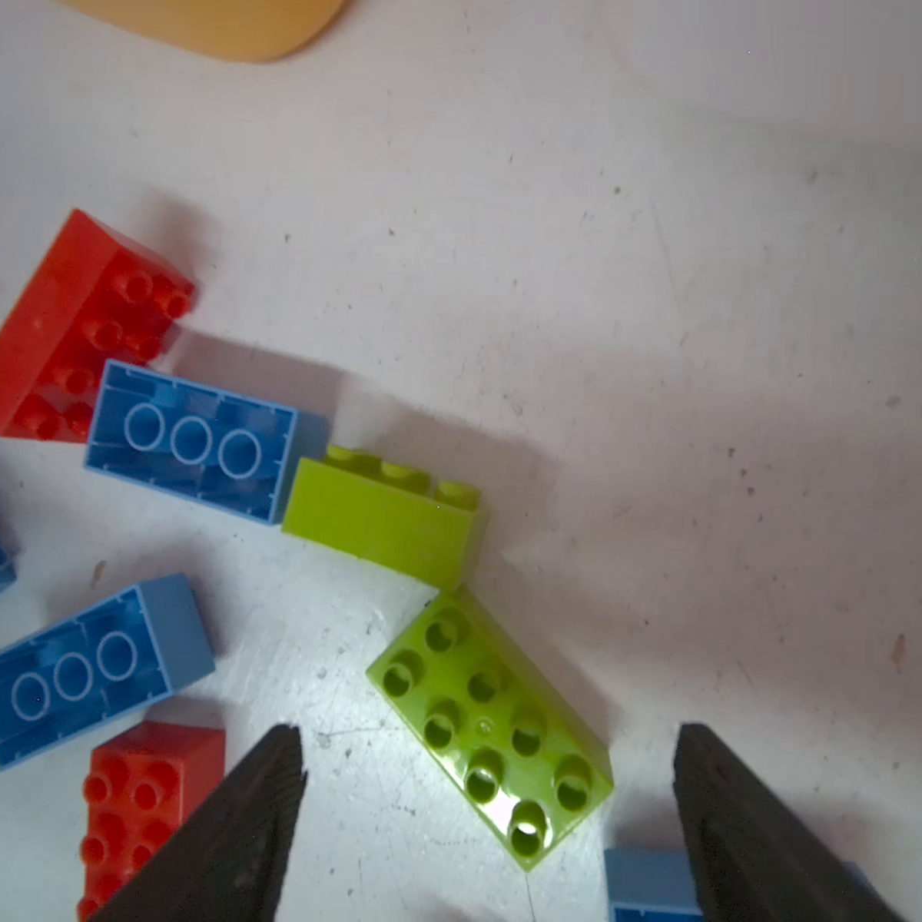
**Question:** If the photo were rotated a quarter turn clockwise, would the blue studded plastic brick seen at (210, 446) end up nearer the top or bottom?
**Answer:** top

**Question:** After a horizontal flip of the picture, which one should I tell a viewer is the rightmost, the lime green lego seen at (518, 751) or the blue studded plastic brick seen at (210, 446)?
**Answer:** the blue studded plastic brick

